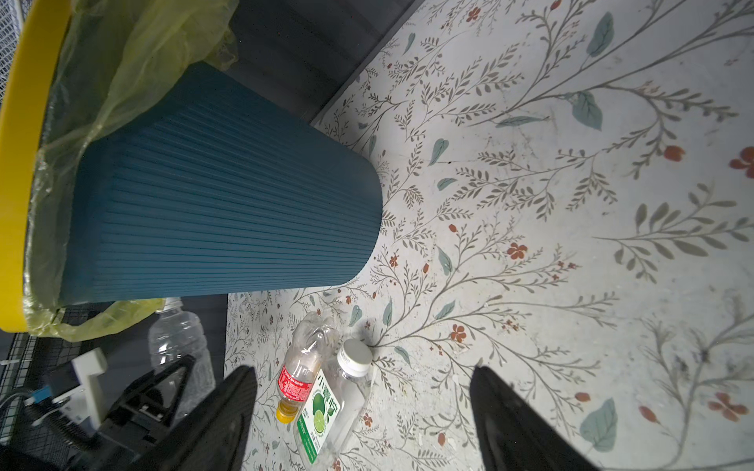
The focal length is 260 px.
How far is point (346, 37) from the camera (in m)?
0.428
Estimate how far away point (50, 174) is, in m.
0.140
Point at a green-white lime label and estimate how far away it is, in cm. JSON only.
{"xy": [320, 408], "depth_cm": 32.5}
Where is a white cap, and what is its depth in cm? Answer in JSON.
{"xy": [354, 354], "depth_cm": 30.9}
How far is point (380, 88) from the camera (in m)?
0.393
